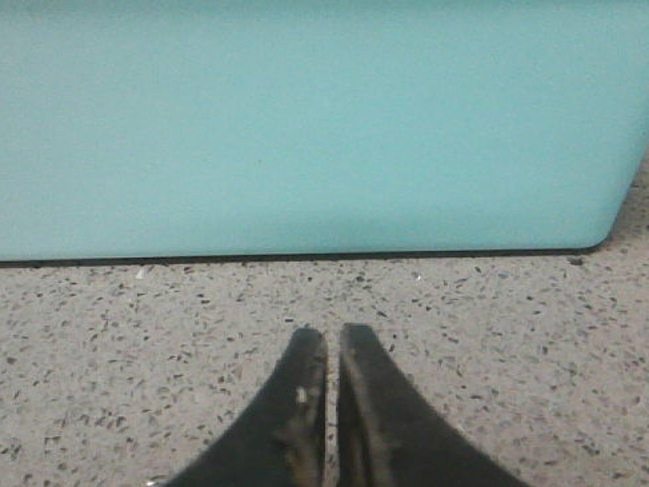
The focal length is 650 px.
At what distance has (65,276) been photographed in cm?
21.2

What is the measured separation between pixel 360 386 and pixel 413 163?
0.112 m

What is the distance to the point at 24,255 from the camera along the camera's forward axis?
8.31 inches

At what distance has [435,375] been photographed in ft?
0.596

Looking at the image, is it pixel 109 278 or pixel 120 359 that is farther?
pixel 109 278

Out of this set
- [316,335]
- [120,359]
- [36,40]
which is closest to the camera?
[316,335]

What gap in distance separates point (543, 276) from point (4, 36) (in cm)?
17.0

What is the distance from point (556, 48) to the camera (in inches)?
6.60

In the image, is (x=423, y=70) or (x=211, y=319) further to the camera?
(x=211, y=319)

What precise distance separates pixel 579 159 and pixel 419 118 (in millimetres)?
50

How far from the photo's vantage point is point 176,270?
0.215 m

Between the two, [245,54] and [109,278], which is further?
[109,278]

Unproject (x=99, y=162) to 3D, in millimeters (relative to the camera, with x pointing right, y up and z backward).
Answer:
(-64, 23, -186)

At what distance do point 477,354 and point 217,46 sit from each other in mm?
110

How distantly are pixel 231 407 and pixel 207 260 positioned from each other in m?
0.059

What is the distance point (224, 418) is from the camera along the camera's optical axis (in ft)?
0.561

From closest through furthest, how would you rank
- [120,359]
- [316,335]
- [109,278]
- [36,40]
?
[316,335] < [36,40] < [120,359] < [109,278]

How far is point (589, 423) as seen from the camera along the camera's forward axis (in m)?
0.170

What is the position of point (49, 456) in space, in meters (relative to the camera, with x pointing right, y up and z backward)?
(-0.066, -0.051, -0.162)

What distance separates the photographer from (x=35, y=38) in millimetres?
162

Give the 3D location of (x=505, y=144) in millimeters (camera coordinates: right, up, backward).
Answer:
(52, 28, -187)

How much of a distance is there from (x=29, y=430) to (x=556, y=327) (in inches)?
5.77

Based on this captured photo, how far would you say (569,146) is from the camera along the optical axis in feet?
0.616
